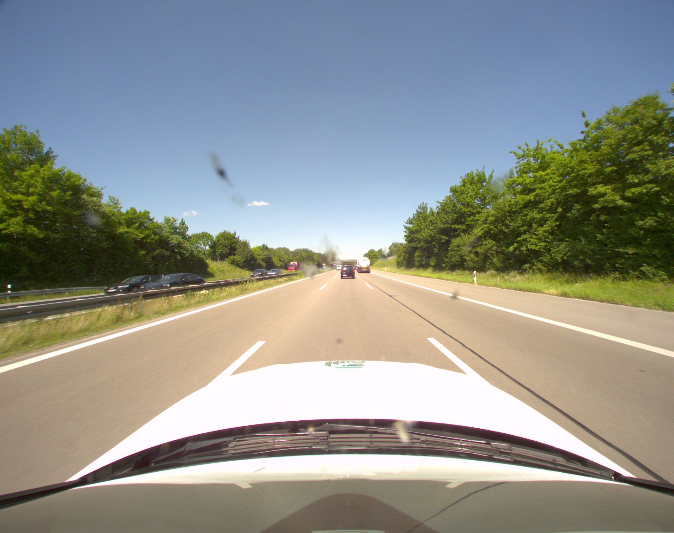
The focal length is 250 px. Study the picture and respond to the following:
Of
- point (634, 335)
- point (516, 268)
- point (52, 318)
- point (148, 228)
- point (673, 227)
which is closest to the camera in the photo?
point (634, 335)

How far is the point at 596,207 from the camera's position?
14.3 m

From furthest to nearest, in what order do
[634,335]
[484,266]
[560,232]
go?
[484,266] > [560,232] > [634,335]

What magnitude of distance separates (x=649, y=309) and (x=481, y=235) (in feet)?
62.1

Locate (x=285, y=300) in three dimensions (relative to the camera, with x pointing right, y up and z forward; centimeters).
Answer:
(-256, -162, 1153)

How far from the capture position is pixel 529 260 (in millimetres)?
19874

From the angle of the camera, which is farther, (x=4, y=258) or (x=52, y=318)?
(x=4, y=258)

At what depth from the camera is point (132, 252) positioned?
35.1m

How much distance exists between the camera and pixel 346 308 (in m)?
9.15

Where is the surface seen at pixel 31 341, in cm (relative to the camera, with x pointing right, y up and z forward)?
(-666, -162, 541)

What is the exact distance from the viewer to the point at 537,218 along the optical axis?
18.4 metres

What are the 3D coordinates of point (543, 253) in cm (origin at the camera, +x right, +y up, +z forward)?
(1486, 86, 1861)

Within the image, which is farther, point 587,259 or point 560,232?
point 560,232

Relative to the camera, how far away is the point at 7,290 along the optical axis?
21.5 meters

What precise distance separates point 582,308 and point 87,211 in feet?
134

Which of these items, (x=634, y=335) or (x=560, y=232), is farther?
(x=560, y=232)

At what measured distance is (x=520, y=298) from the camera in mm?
10983

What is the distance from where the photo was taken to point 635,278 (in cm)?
1213

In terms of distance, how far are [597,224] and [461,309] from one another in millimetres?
12819

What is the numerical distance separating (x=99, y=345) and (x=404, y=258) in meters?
62.3

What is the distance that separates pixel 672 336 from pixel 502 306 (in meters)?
4.06

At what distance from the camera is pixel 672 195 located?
1094 cm

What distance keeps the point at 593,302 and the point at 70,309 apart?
670 inches
